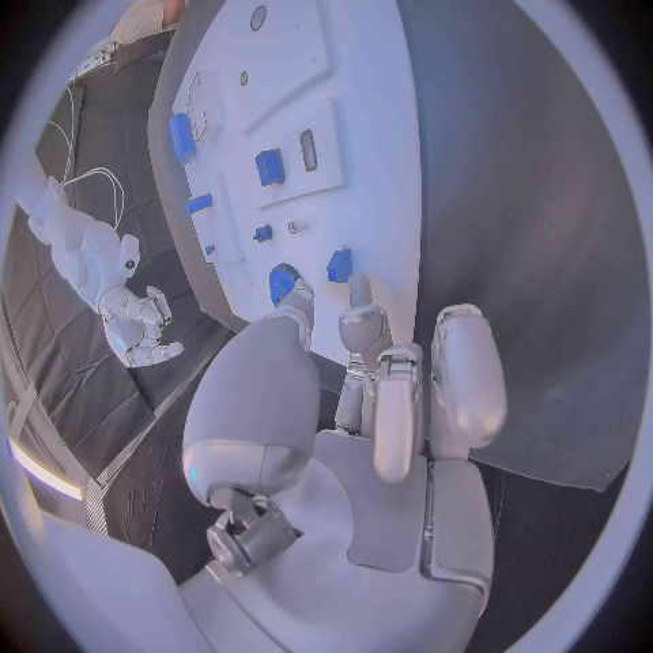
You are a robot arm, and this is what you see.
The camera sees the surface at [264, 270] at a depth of 23.2 cm.
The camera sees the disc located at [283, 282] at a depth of 19.7 cm.
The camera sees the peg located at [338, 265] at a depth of 13.5 cm.
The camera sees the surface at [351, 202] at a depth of 12.2 cm.
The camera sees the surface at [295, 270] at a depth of 19.6 cm.
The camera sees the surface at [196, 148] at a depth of 18.4 cm.
